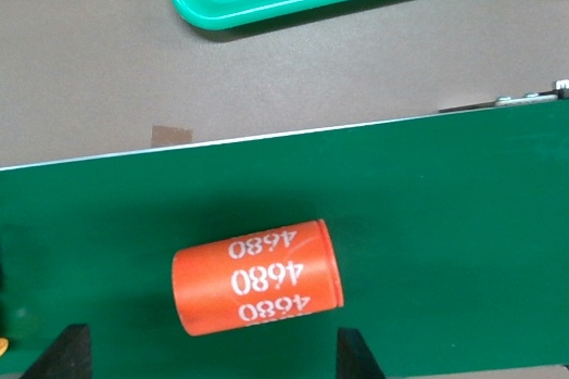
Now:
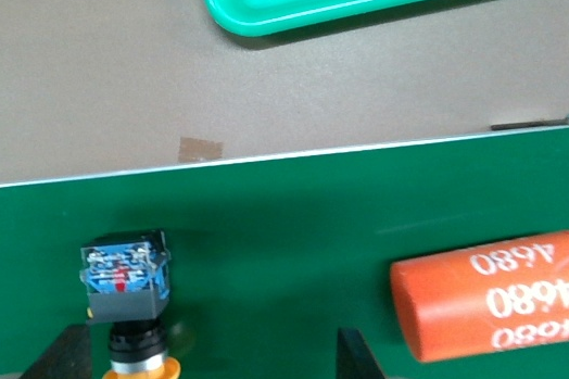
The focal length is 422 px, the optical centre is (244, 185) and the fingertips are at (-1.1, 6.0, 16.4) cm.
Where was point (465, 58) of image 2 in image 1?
[414, 47]
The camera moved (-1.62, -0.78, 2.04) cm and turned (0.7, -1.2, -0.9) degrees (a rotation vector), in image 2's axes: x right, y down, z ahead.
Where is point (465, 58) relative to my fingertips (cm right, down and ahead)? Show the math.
In image 1: (414, 47)
Lens distortion: small
With the camera's turn undone = (414, 47) rotated by (-0.7, 1.2, 0.9) degrees = (426, 54)
Shift in x = 426 - 465 = -39 px
Pixels from centre = 426 - 244 = 182 px
Depth = (focal length * move right - pixels from centre * move ahead) / shift = (422 * (-1.62) - 182 * 2.04) / (-39) = (-683.64 - 371.28) / (-39) = -1054.92 / (-39) = 27.0 cm
Right of the camera: about 14.3 cm
Down from the camera: about -8.2 cm
From the fingertips = (right, down, depth) - fingertips = (14.3, -8.2, 27.0) - (-1.1, 6.0, 16.4) = (15.4, -14.2, 10.6) cm
Between the fingers? no
